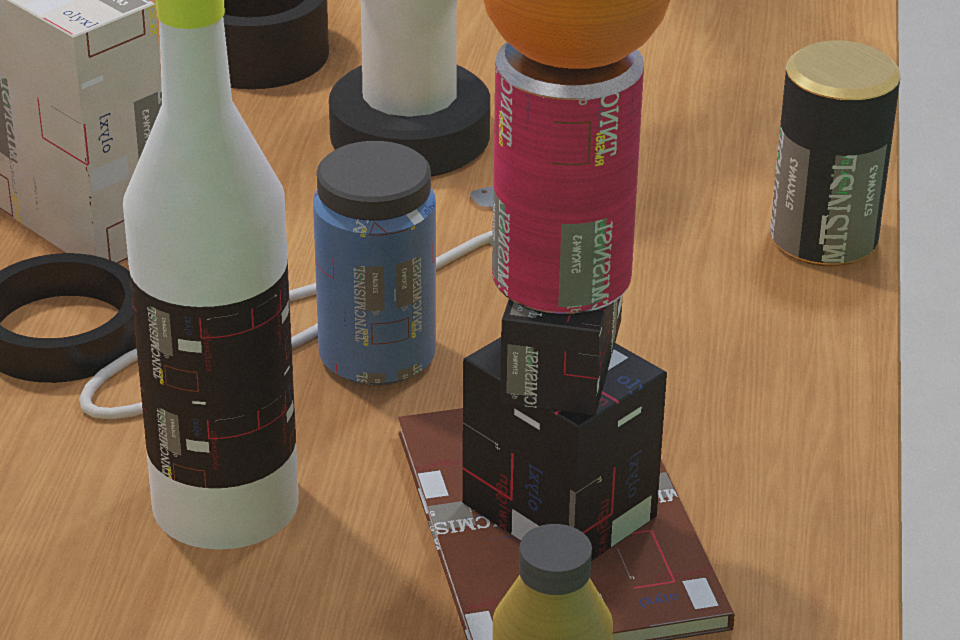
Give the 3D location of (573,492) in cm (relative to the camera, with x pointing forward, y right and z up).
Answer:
(109.0, 4.5, -8.3)

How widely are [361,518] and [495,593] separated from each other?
3.85 inches

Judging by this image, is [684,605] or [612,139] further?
[684,605]

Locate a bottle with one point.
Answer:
(211,301)

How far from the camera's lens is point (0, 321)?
4.291 feet

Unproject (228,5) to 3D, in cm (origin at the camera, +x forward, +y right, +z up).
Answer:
(158.7, -17.6, 22.0)

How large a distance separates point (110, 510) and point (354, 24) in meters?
0.54

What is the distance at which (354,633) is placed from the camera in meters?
1.10

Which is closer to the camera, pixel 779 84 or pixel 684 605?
pixel 684 605

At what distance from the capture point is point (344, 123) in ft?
4.71

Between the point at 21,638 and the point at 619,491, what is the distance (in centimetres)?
29.9

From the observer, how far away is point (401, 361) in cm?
125.1

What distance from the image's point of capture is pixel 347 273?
3.990ft

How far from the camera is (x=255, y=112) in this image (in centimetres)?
150.7

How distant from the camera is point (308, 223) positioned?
139.7 cm

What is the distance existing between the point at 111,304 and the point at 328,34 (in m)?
0.35

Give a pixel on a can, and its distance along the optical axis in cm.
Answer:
[565,181], 100.5 cm

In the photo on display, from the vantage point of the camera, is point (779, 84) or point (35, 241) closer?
point (35, 241)

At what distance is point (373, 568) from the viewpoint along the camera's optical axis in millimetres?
1139
